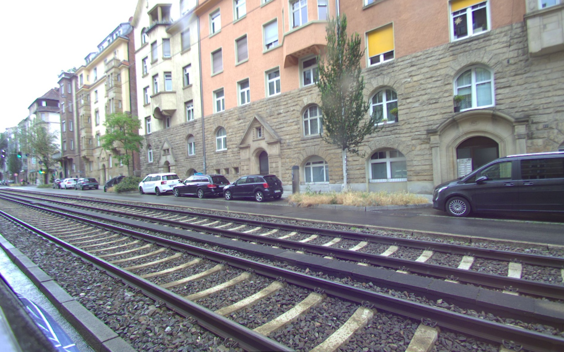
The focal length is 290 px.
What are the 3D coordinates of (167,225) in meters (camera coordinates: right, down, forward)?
(-3.45, 1.55, 9.22)

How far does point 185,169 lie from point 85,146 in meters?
26.3

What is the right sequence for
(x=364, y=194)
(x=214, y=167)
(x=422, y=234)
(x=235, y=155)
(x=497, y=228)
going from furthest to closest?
(x=214, y=167)
(x=235, y=155)
(x=422, y=234)
(x=364, y=194)
(x=497, y=228)

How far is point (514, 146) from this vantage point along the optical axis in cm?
1212

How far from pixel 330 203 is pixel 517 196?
625cm

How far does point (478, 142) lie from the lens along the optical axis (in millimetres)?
13397

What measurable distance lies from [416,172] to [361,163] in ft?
9.72

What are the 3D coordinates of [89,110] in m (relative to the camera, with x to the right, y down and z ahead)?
(-29.00, -9.65, 45.09)

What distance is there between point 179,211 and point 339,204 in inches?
260

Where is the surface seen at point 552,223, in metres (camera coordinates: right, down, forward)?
(7.37, 1.25, 7.84)

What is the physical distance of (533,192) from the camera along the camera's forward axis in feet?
26.8

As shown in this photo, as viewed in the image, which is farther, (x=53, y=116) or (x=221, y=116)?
(x=53, y=116)

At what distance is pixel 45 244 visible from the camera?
6957 millimetres

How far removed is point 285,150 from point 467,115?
34.8ft

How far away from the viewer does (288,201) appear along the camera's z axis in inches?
611

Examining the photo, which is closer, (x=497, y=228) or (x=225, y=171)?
(x=497, y=228)

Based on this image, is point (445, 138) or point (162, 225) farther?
point (445, 138)

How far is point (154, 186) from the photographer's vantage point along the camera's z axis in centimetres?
2251

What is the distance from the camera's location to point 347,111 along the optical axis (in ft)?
42.8

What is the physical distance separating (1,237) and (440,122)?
655 inches

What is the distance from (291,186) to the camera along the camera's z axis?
64.9ft

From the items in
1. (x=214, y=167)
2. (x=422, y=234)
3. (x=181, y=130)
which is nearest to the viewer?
(x=422, y=234)

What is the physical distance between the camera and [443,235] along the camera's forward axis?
1381 centimetres
